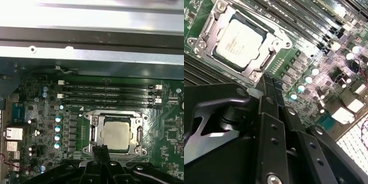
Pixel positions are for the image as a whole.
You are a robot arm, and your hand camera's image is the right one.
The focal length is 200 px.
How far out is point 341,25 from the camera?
21.3cm

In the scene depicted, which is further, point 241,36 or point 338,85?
point 338,85

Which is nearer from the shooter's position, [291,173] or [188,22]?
[291,173]

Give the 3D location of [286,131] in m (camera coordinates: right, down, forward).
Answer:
(0.006, 0.021, 0.108)

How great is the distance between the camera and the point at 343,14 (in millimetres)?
214

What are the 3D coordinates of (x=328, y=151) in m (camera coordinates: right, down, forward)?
(0.028, 0.032, 0.106)

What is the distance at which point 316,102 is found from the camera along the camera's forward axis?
0.268m

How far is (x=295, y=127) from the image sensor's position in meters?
0.110

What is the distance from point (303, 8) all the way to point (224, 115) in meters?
0.153

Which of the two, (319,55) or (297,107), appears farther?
(297,107)

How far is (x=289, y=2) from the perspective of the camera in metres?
0.204

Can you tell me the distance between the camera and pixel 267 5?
0.203 metres

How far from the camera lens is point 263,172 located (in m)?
0.063

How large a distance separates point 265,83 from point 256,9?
96mm

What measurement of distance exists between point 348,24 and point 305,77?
7.2cm

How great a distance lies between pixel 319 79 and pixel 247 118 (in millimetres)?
160

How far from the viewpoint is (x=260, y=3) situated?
201 mm
